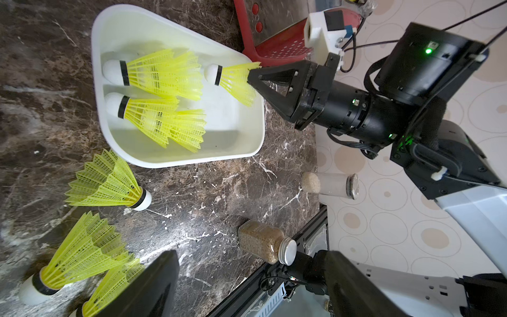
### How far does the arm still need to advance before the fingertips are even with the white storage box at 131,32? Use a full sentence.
The forward distance from the fingertips along the tool axis to the white storage box is 18.1 centimetres.

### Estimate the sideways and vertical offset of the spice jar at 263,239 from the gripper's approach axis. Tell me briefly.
Move 2.3 centimetres to the right and 18.8 centimetres down.

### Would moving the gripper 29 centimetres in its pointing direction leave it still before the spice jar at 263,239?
no

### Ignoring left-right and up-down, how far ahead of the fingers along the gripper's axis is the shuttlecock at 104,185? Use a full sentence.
The forward distance from the fingertips along the tool axis to the shuttlecock at 104,185 is 8.1 centimetres.

